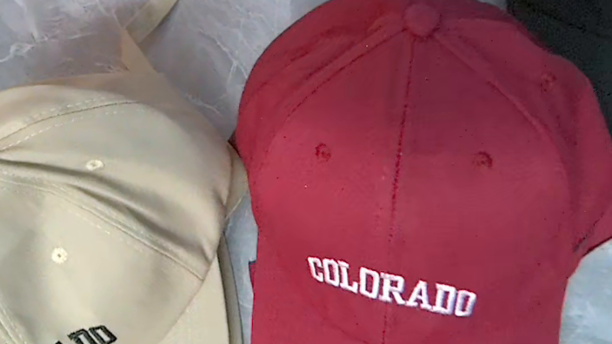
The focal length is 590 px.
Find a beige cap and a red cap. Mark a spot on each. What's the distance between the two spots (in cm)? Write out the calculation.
Beige cap: pixel (80, 189), depth ~ 31.7 cm
Red cap: pixel (422, 139), depth ~ 25.2 cm
Gap in the image plane ~ 16.7 cm
Depth gap = 31.7 - 25.2 = 6.5 cm
Total distance = sqrt(gap in the image plane**2 + depth gap**2) = sqrt(16.7**2 + 6.5**2) = 17.9 cm
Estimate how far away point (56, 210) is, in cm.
31.5
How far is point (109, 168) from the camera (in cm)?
32.1
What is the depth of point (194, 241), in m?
0.35
